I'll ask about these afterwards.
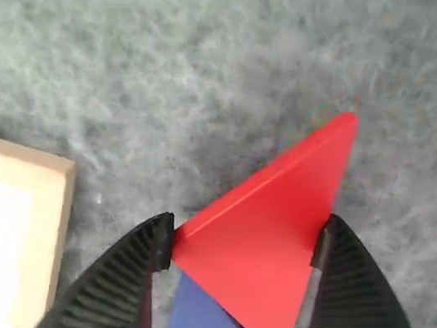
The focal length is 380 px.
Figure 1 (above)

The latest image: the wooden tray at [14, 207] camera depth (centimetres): 13.0
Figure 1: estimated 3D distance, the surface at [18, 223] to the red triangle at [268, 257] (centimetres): 8.7
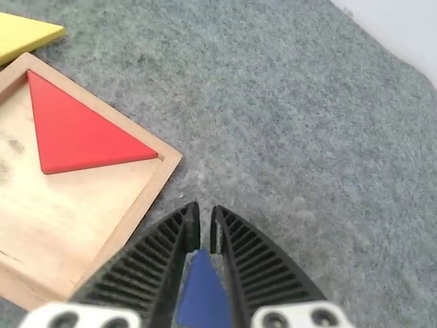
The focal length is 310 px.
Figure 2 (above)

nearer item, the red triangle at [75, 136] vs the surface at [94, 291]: surface at [94, 291]
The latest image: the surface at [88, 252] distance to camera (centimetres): 18.1
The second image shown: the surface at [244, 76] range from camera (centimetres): 26.0
